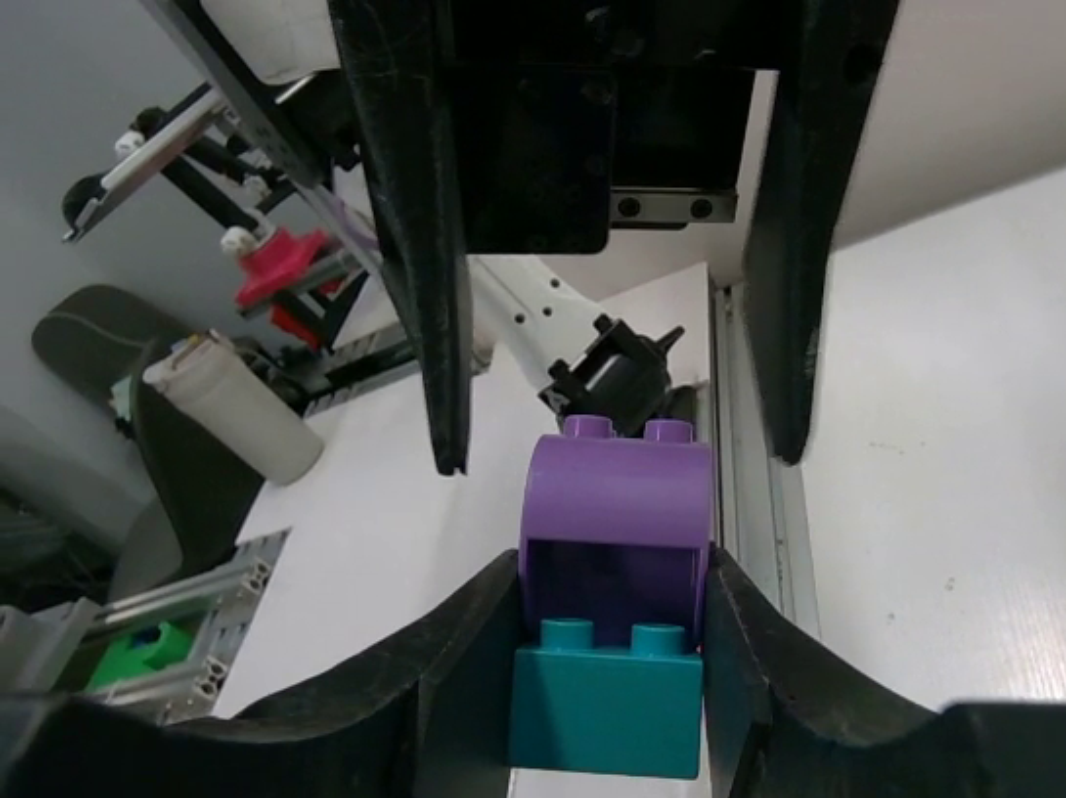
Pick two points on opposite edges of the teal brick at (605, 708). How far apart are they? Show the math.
Real size ≈ 2.1 cm
Edge pixels: (601, 773), (609, 649)
Size in the image = √((609 - 601)² + (773 - 649)²) = 124 px
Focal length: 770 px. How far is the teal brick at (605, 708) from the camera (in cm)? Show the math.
Depth = focal length × real size / size in the image = 770 × 2.1 / 124 = 13.0 cm
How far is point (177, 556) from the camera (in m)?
1.833
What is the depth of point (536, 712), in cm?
12.6
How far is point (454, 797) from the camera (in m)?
0.089
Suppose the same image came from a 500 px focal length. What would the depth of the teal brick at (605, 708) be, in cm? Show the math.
Depth = focal length × real size / size in the image = 500 × 2.1 / 124 = 8.5 cm
